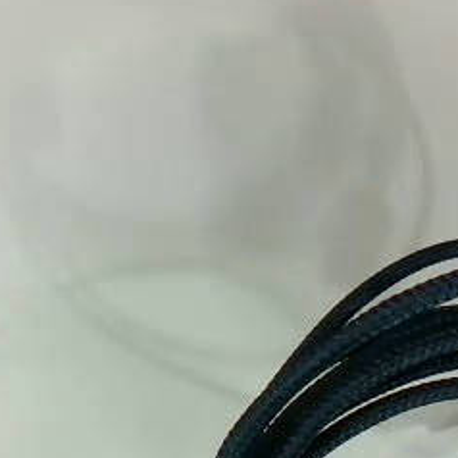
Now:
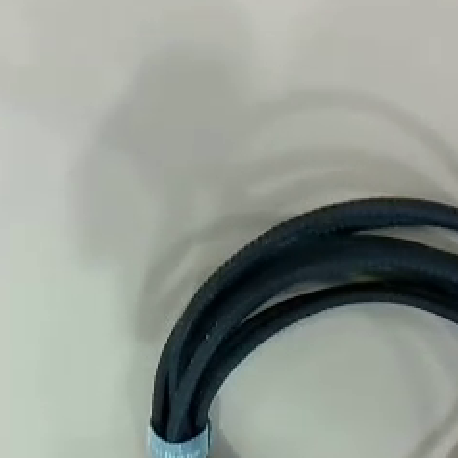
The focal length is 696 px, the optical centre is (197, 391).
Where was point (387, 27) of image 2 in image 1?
out of view
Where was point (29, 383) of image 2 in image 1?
out of view
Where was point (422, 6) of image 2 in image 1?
out of view
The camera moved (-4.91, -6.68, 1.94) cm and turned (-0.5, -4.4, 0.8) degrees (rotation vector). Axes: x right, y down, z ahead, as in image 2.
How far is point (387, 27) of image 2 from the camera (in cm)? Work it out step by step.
In image 1: out of view, so can't triangulate
Depth: about 14.9 cm
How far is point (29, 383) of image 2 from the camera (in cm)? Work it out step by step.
In image 1: out of view, so can't triangulate
Depth: about 20.6 cm
